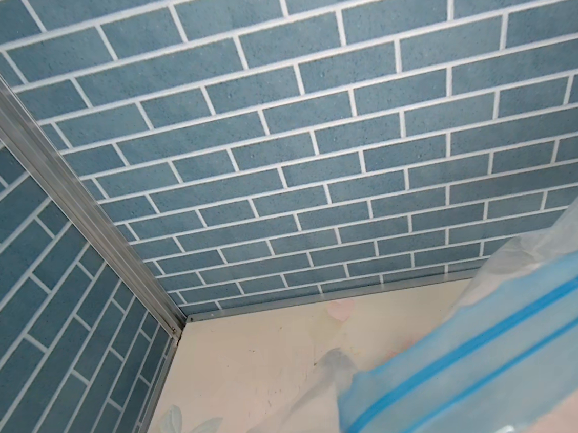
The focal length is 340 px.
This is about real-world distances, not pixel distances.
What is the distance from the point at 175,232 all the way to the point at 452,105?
1.427ft

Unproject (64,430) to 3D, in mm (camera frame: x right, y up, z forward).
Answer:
(-320, -294, 538)

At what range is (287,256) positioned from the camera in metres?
0.591

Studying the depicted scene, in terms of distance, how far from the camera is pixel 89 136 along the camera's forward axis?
48.3cm

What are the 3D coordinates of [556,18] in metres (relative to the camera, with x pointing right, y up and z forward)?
(0.308, 0.213, 0.370)

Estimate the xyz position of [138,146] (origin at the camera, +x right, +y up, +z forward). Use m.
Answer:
(-0.184, 0.080, 0.489)

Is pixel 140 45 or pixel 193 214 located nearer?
pixel 140 45

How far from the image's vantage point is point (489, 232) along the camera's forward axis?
21.21 inches

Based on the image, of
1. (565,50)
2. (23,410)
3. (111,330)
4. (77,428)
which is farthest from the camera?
(111,330)

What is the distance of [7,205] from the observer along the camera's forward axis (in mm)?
534

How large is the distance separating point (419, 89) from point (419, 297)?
1.055ft

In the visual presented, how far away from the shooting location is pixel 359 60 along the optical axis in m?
0.414

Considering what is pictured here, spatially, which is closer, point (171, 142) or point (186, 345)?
point (171, 142)

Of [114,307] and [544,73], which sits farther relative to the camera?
[114,307]

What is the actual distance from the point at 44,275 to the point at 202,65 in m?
0.381

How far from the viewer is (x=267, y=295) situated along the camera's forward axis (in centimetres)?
64.3

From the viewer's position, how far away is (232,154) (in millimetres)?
491

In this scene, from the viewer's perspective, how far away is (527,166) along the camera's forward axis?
46.9cm

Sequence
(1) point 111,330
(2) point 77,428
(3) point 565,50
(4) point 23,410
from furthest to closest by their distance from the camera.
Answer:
1. (1) point 111,330
2. (2) point 77,428
3. (4) point 23,410
4. (3) point 565,50

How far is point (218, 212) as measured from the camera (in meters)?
0.546

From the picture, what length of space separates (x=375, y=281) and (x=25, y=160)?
52.7 cm

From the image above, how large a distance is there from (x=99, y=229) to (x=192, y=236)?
0.126 m

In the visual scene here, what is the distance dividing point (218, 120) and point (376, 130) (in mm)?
203
